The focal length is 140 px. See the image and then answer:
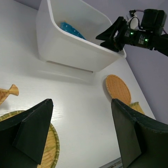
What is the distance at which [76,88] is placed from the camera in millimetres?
538

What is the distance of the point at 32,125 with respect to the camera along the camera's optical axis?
0.096 m

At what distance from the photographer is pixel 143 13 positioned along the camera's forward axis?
0.442 meters

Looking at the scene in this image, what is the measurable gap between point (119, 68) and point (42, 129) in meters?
0.790

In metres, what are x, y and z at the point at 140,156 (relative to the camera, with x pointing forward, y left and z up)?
(0.069, -0.029, -0.037)

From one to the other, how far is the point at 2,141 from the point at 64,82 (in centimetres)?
45.3

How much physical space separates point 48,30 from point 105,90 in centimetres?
36.6

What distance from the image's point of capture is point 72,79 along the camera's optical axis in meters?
0.547

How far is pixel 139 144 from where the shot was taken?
69mm

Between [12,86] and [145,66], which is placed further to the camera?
[145,66]

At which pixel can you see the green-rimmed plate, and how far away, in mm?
[50,147], 351 mm

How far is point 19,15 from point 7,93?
1.262ft

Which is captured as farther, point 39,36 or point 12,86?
point 39,36

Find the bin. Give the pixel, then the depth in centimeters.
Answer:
[75,49], 45.9 centimeters

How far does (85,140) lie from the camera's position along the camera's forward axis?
43.9 cm

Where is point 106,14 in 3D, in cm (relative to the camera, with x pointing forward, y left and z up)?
(79.6, -13.2, 40.7)

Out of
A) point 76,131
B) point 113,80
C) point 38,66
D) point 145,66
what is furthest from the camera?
point 145,66

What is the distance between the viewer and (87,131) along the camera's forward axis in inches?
18.22

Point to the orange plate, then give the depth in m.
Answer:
(118, 89), 0.698 m

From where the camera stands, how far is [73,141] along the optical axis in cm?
41.3
